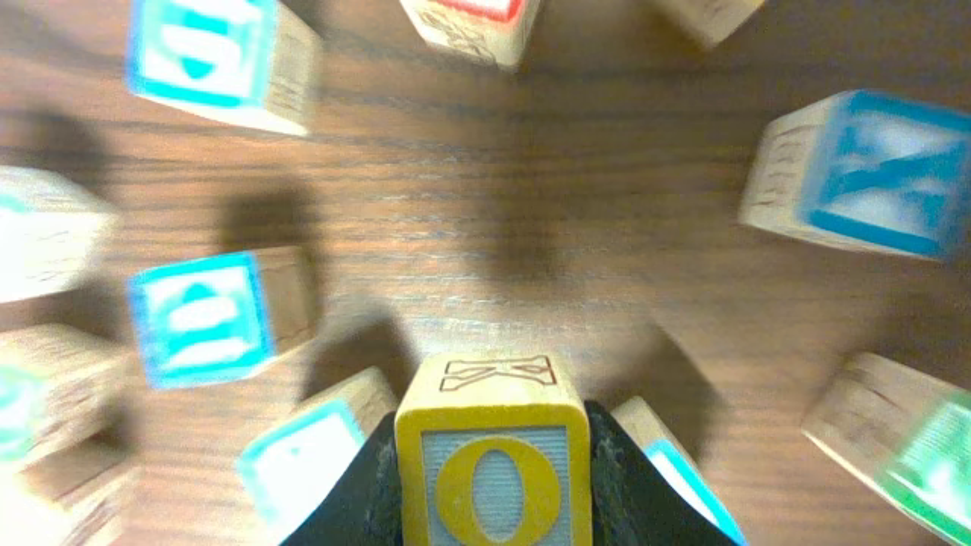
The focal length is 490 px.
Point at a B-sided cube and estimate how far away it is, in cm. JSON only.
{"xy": [223, 305], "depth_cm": 12.6}
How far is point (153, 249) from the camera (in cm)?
15.9
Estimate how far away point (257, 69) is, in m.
0.120
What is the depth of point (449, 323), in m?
0.151
